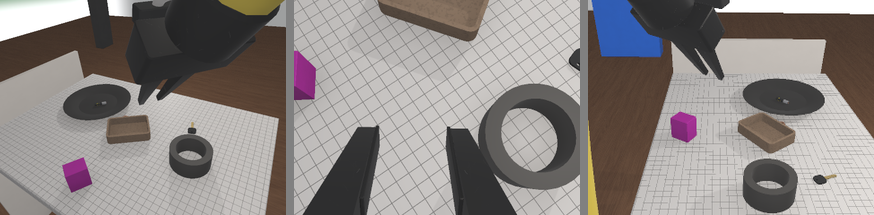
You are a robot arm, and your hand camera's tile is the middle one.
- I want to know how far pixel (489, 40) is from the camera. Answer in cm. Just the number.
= 40.2
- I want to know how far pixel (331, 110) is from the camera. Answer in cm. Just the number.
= 37.7
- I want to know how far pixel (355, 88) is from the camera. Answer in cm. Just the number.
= 38.4
